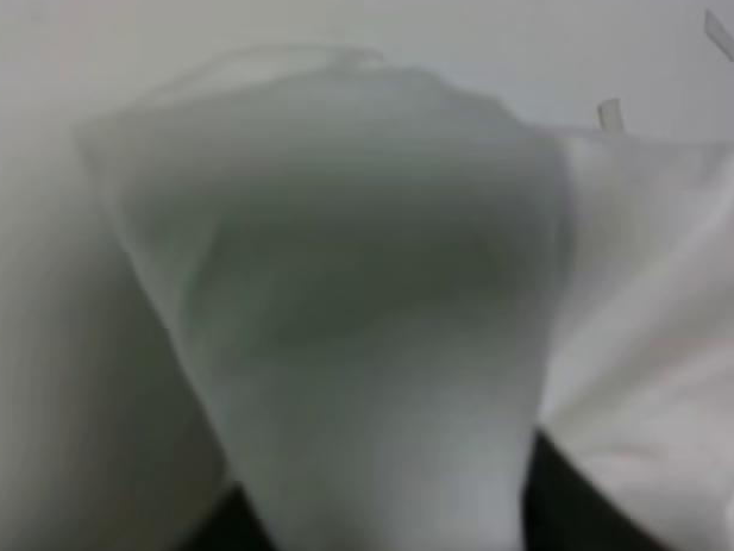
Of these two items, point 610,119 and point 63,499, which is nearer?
point 63,499

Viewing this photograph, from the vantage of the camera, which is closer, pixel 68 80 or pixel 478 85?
pixel 68 80

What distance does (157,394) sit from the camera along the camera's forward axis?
126 millimetres

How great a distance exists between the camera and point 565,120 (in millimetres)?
181

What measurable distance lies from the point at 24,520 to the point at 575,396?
12.5cm

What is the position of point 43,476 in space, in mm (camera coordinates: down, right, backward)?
(32, -52, -117)

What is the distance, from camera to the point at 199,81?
0.419 feet

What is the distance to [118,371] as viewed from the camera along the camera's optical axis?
122 millimetres

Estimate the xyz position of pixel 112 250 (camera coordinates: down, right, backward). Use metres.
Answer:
(-0.004, -0.041, -0.117)

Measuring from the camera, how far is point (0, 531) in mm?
113

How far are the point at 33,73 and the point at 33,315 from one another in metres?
0.038

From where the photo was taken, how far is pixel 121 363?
12.2 centimetres

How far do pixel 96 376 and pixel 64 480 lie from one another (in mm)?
17

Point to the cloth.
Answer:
(364,295)

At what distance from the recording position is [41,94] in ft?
0.379

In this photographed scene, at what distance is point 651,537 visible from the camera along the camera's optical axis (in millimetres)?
83

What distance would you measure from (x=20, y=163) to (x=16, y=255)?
0.047 ft
